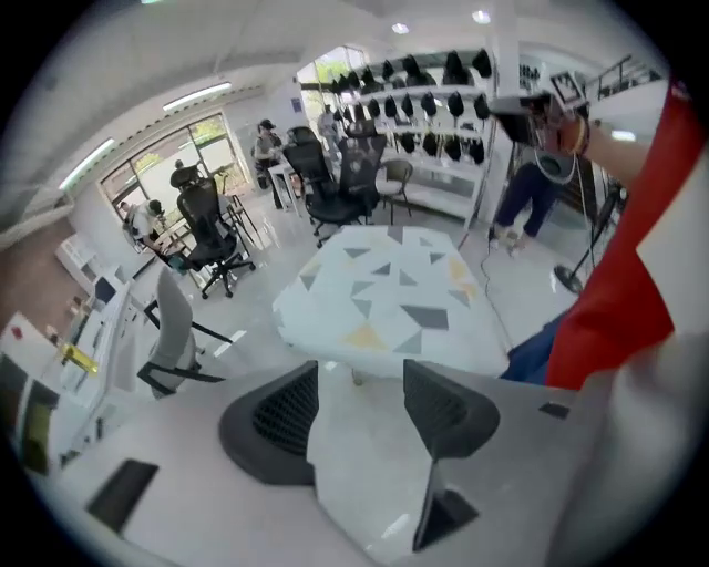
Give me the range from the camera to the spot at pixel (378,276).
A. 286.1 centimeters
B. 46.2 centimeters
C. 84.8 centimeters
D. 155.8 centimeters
B. 46.2 centimeters

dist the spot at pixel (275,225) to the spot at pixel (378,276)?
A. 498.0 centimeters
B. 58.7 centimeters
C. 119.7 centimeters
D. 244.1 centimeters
D. 244.1 centimeters

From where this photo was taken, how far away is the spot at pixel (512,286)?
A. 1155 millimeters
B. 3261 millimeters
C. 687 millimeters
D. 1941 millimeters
A. 1155 millimeters

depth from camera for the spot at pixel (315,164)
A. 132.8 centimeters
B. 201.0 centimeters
A. 132.8 centimeters

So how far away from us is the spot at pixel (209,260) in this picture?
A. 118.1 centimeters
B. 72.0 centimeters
A. 118.1 centimeters

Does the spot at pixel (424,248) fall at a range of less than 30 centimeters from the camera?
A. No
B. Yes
A. No

